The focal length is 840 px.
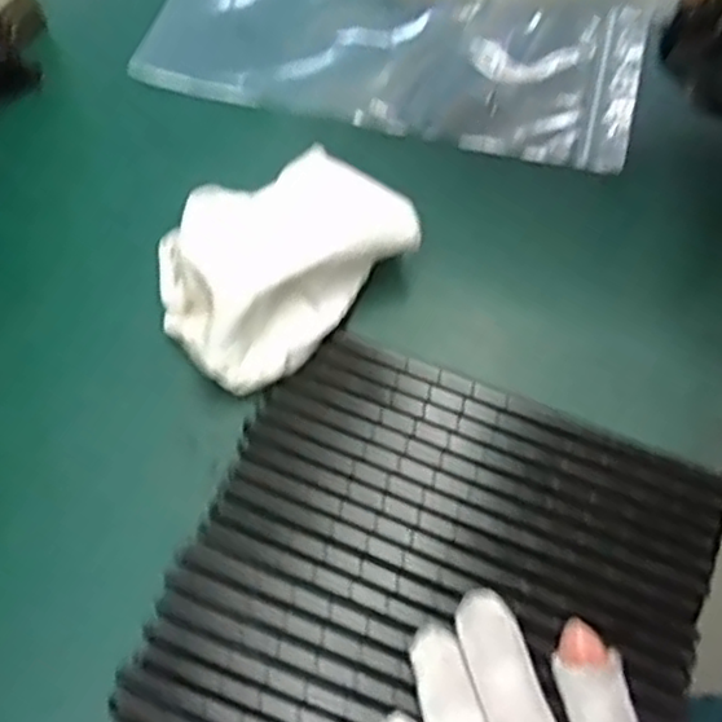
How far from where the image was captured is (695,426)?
33.1 cm

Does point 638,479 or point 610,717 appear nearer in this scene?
point 610,717

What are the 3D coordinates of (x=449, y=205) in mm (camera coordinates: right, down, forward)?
(40, -71, 378)

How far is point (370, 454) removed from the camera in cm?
31.8

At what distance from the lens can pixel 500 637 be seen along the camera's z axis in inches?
10.92

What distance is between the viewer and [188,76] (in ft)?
1.339

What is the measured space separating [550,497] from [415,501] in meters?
0.049

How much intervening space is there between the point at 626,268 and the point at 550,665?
6.71 inches

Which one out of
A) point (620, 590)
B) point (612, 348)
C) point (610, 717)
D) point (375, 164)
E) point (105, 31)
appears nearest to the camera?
point (610, 717)

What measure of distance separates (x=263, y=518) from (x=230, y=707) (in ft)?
0.207

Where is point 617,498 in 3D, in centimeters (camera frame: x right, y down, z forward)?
(9.3, 5.0, 30.7)

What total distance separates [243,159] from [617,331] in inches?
7.60

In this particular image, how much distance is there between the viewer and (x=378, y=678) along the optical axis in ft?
0.928

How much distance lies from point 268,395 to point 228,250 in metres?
0.060

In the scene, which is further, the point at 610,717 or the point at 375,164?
the point at 375,164

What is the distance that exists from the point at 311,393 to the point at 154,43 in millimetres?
215

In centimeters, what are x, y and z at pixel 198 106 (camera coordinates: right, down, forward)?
(-8.0, -12.6, 41.2)

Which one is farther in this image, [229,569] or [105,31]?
[105,31]

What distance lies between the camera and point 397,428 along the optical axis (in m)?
0.322

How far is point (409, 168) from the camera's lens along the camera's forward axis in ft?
1.265

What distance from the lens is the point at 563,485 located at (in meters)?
0.310

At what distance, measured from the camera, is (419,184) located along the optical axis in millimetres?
382

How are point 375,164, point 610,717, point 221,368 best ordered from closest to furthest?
1. point 610,717
2. point 221,368
3. point 375,164
